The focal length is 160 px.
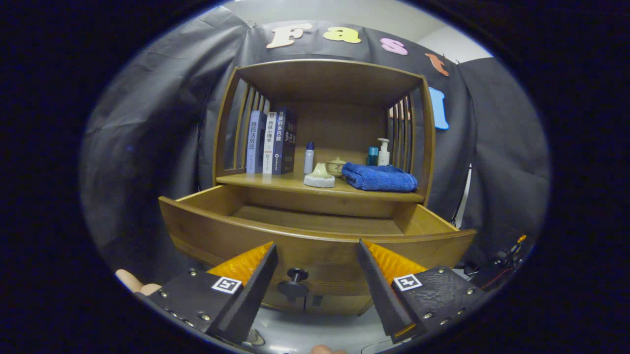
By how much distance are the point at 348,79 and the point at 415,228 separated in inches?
20.78

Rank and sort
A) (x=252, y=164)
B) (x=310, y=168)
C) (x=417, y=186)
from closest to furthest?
(x=417, y=186) → (x=252, y=164) → (x=310, y=168)

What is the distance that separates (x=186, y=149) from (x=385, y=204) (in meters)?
0.788

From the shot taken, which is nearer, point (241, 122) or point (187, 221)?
point (187, 221)

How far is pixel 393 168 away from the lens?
18.38 inches

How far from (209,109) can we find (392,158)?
838 mm

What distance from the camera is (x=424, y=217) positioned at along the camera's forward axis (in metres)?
0.293

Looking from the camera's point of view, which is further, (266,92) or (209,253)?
(266,92)

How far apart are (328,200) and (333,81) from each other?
452mm

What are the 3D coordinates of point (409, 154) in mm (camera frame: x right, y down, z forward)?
(274, -101, 427)

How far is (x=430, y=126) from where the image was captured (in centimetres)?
30.5

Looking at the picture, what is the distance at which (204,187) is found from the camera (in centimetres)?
57.5

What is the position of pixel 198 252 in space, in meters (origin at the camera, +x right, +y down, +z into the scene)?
(-0.189, 0.125, 0.175)

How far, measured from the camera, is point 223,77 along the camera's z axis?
20.70 inches

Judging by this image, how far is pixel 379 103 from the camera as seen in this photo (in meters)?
0.564

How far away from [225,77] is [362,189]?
2.858 ft

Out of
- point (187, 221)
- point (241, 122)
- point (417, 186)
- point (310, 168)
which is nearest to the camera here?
point (187, 221)

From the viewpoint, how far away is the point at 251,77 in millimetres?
389

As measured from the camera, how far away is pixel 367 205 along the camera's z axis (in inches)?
18.79

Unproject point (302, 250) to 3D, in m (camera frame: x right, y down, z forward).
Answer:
(-0.018, 0.081, 0.157)

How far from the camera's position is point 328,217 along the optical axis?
0.467 m

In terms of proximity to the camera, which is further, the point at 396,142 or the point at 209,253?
the point at 396,142

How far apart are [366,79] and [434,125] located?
0.264 meters
